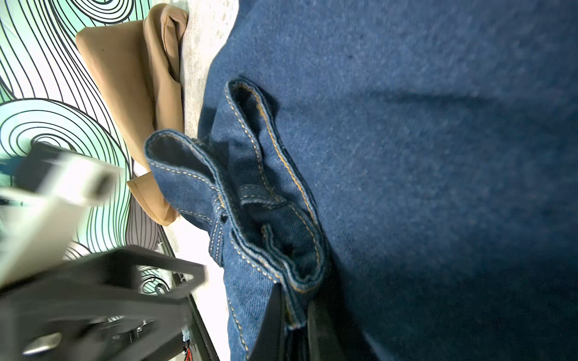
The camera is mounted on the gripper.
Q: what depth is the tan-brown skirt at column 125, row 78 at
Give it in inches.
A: That's 10.9 inches.
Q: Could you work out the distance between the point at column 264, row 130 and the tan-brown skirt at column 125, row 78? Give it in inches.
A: Around 11.3 inches.
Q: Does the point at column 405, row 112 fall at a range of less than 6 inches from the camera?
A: yes
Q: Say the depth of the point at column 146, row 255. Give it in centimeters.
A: Its depth is about 18.0 centimeters.
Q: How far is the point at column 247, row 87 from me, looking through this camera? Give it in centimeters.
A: 11.6 centimeters from the camera.
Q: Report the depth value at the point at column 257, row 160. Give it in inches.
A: Around 4.6 inches.
